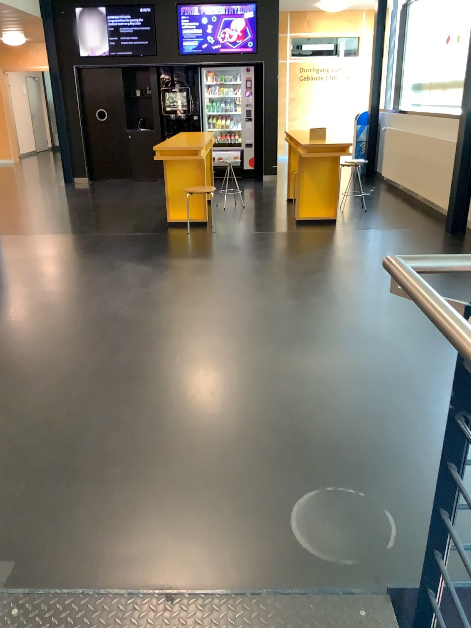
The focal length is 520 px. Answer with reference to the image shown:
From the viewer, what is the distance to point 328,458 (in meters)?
2.08

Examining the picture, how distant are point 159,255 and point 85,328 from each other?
5.44 ft

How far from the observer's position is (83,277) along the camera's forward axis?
169 inches

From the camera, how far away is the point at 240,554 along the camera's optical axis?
1.65m

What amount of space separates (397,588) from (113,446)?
1.19 meters

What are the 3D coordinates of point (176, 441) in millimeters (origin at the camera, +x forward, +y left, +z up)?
(2203, 243, -565)

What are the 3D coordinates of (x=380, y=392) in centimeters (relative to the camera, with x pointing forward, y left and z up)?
(253, -70, -41)

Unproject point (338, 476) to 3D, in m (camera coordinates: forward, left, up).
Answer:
(1.98, -0.39, -0.64)

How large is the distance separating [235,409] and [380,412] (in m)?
0.66

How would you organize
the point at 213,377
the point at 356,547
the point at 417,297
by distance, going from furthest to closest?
the point at 213,377 → the point at 356,547 → the point at 417,297

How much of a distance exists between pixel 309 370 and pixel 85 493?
132 centimetres

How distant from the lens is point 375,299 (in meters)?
3.74

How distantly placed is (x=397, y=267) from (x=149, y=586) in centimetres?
117

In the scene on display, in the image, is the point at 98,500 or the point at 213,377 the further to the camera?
the point at 213,377

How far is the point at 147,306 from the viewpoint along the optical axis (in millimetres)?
3662

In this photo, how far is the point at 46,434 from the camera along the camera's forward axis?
226cm

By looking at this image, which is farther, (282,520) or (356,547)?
(282,520)

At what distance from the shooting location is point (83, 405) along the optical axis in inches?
97.6

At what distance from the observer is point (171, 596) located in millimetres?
1522

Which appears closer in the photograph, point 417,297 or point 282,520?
point 417,297

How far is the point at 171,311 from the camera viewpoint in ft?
11.7

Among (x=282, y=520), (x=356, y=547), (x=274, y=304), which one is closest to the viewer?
(x=356, y=547)

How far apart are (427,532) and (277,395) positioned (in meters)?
1.20
